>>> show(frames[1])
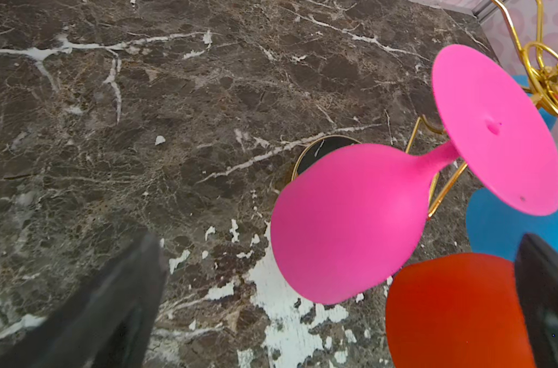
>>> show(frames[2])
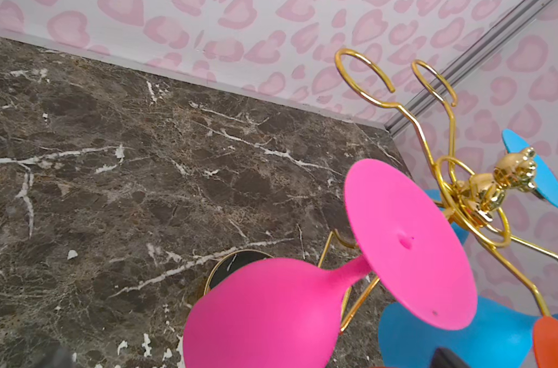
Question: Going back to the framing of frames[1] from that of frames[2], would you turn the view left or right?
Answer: left

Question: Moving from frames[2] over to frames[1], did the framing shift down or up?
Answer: down

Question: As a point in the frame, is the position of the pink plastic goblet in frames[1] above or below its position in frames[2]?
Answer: above

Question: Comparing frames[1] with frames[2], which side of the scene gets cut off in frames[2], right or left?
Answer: left

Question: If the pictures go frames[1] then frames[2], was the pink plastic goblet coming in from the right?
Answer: yes

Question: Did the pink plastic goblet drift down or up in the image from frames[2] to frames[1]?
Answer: up

